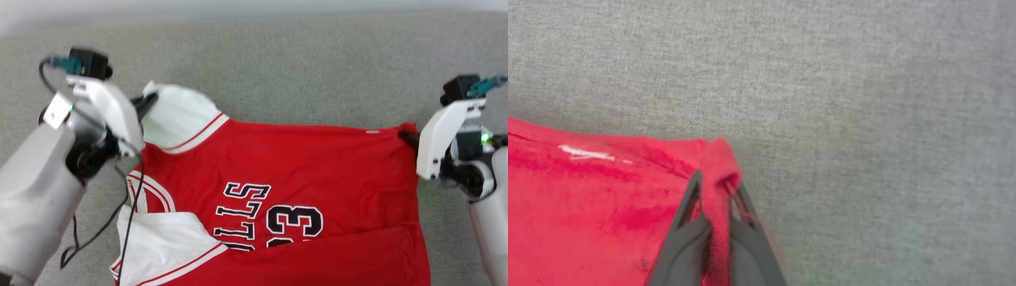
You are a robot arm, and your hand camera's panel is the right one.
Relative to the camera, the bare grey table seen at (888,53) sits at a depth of 14.7 centimetres.
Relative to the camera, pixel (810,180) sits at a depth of 13.9 centimetres.
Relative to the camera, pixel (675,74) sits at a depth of 14.9 centimetres.
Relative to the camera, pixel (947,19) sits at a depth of 15.0 centimetres.
